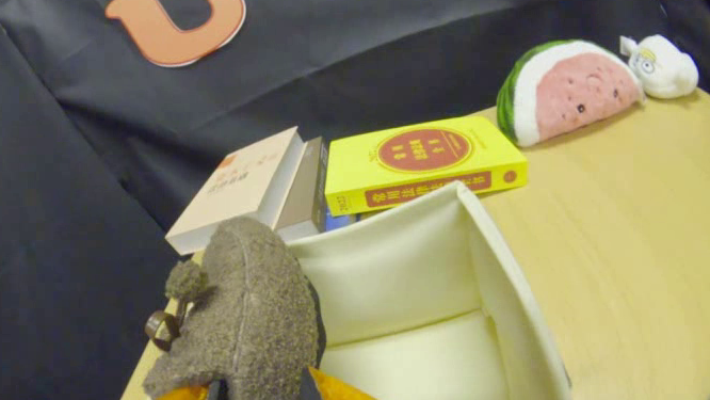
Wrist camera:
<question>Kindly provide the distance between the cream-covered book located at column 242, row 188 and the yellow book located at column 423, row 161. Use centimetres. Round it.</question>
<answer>26</answer>
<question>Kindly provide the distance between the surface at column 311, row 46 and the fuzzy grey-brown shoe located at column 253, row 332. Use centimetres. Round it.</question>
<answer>70</answer>
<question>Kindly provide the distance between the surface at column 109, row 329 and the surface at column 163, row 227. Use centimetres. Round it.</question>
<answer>38</answer>
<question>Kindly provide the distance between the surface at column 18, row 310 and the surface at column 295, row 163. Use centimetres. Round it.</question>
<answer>76</answer>
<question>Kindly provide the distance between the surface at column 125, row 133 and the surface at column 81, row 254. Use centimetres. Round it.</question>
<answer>38</answer>
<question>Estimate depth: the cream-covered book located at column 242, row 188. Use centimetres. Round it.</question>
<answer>48</answer>
